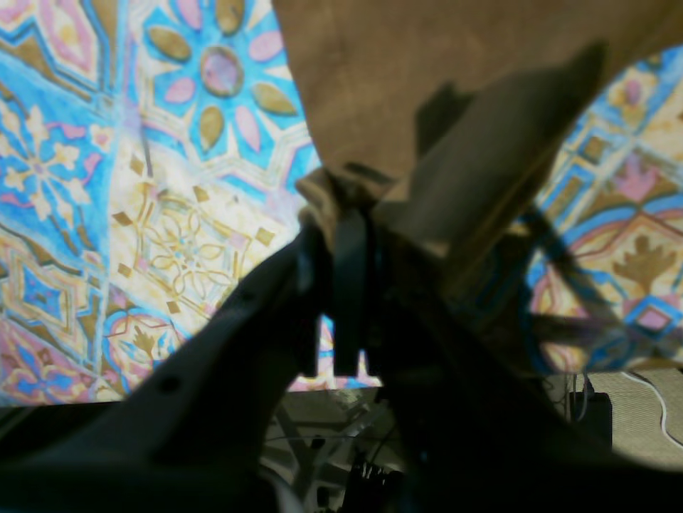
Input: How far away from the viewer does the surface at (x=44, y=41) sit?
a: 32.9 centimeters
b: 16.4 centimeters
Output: b
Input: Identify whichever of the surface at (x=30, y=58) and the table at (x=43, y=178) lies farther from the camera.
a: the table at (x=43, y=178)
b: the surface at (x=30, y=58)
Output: a
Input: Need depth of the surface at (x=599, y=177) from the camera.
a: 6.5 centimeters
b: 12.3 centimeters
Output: b
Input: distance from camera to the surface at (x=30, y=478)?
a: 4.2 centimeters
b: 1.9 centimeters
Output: a
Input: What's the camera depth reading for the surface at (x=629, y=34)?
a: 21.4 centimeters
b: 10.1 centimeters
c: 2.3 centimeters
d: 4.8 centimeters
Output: b
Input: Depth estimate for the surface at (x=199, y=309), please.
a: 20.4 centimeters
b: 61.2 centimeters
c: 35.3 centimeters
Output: a
